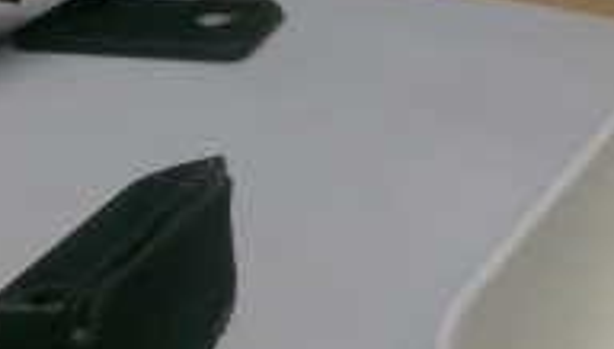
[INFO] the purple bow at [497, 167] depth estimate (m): not in this picture
[INFO] the black phone case at [155, 27]/the point at [602, 43] closer to camera: point at [602, 43]
